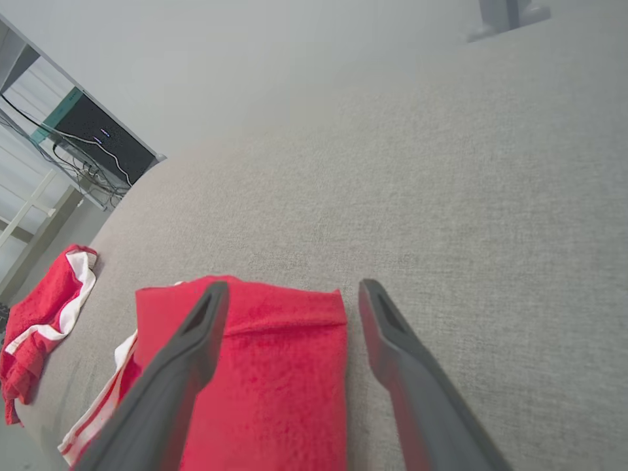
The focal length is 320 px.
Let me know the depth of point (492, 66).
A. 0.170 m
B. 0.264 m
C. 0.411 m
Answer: B. 0.264 m
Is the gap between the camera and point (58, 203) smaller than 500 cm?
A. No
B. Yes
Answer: B. Yes
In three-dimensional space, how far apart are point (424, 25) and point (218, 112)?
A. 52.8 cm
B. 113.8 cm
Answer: A. 52.8 cm
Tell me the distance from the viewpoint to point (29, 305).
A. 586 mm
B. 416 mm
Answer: B. 416 mm
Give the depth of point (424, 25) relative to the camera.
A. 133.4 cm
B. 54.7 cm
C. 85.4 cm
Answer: B. 54.7 cm
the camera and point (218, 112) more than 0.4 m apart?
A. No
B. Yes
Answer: B. Yes
